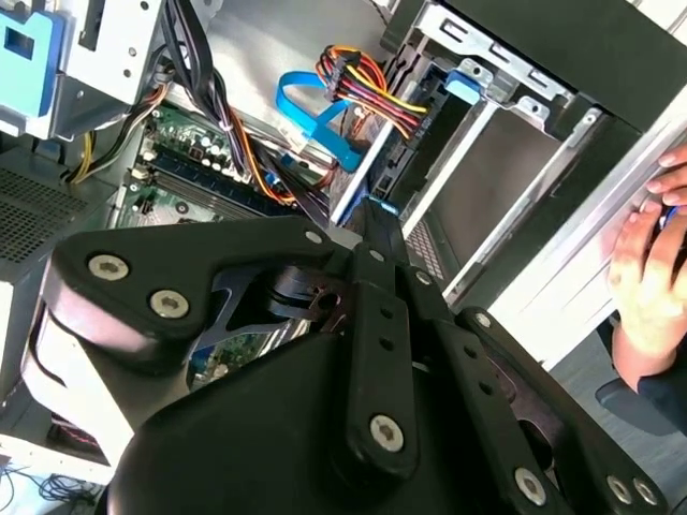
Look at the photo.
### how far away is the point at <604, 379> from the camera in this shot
The depth of the point at <604, 379> is 179.5 cm.

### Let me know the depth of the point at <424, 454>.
Along the camera's viewing axis, the point at <424, 454> is 7.5 cm out.

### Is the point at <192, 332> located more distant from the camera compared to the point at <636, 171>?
no

